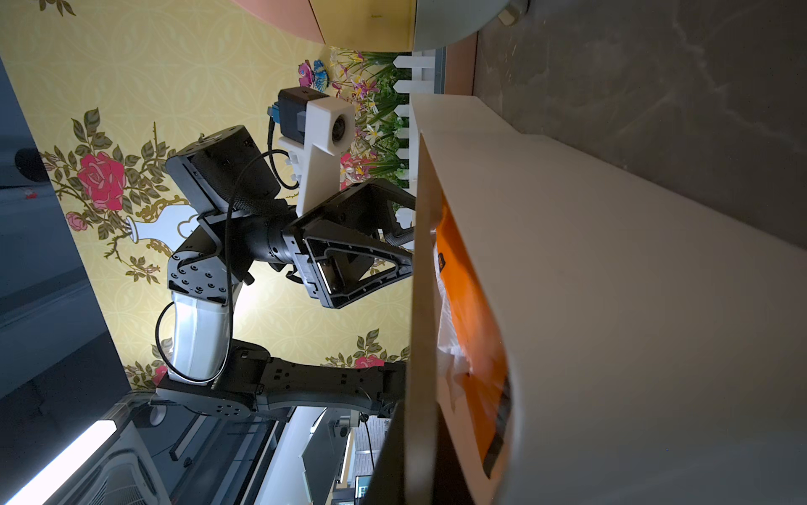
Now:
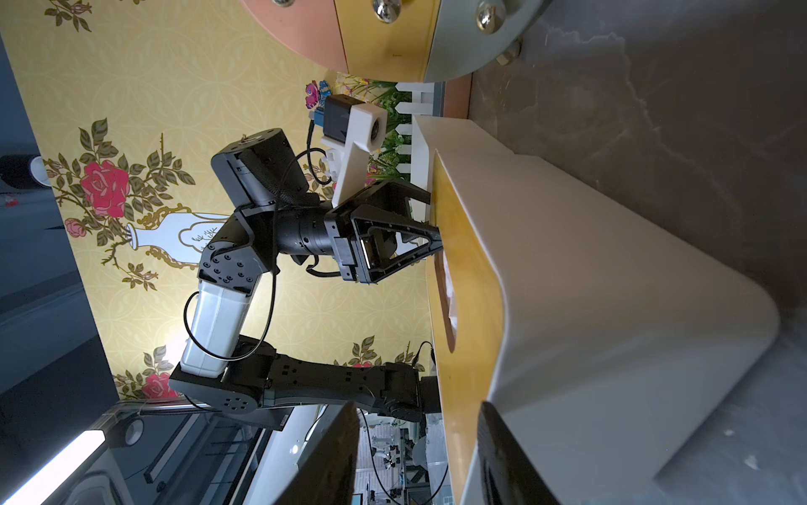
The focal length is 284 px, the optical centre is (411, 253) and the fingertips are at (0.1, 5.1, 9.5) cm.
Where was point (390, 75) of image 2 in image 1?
[378, 46]
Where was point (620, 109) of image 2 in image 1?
[661, 65]
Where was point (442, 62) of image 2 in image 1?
[432, 29]
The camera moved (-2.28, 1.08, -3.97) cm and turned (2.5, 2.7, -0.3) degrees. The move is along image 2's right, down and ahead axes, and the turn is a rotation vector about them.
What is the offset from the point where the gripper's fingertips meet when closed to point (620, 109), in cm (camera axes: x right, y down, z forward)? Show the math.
Same point in image 1: (661, 65)
Lens distortion: small
Corrected for the turn = (661, 65) rotated by (-2.5, -2.7, 0.3) degrees = (633, 90)
Disparity in y = 90 − 109 = -19 px
Pixels from centre = 90 − 253 = -163 px
Depth = (focal length × move down − pixels from centre × move ahead) ÷ disparity = (284 × 1.08 − (-163) × (-3.97)) ÷ (-19) = (306.72 − 647.11) ÷ (-19) = -340.39 ÷ (-19) = 17.9 cm
Right of the camera ≈ 13.2 cm
Down from the camera ≈ -8.4 cm
Offset = (right, down, depth) − fingertips = (13.2, -8.4, 17.9) − (0.1, 5.1, 9.5) = (13.1, -13.5, 8.4) cm
Between the fingers? no
